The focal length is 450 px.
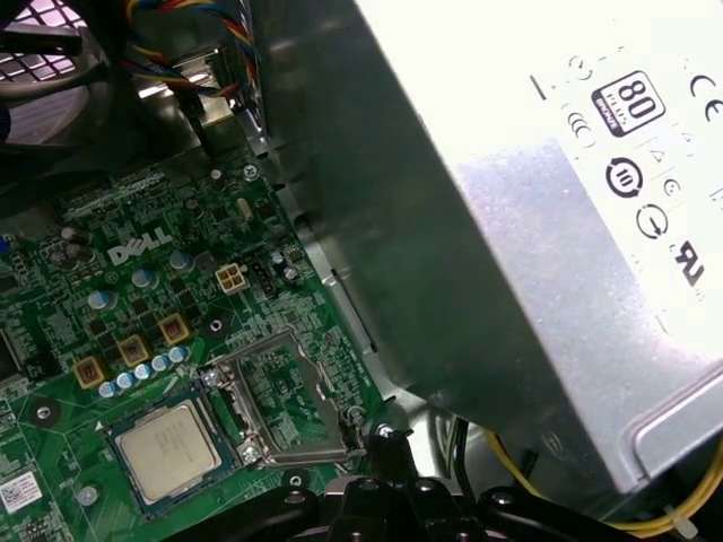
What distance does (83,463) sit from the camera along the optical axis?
0.587 ft

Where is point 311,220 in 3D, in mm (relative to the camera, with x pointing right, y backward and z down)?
(-23, -204, -25)

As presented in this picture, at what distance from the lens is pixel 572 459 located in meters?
0.074

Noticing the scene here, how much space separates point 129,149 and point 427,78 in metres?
0.112

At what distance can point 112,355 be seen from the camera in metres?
0.186

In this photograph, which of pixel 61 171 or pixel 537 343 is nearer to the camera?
pixel 537 343

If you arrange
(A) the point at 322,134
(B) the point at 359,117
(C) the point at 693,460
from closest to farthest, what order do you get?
(B) the point at 359,117 < (A) the point at 322,134 < (C) the point at 693,460

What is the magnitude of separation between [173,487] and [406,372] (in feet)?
0.344

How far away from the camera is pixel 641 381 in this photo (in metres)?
0.067

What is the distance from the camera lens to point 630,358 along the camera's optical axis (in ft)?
0.219

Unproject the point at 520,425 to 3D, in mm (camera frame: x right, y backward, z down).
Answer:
(32, -88, 30)

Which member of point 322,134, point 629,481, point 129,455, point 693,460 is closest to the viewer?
point 629,481

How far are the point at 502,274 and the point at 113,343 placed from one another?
0.176 meters

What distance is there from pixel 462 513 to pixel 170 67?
0.169 meters

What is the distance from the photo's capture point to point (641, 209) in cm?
7.1

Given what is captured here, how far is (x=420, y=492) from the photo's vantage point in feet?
0.347

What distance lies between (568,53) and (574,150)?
0.017m

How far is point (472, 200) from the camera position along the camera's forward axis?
0.067 metres

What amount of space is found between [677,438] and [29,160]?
0.566 feet

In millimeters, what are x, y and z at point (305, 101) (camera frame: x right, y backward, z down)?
(-15, -121, -48)

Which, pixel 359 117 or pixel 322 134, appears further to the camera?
pixel 322 134

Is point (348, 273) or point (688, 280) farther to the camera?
point (348, 273)

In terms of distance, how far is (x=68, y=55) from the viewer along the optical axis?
0.429 ft
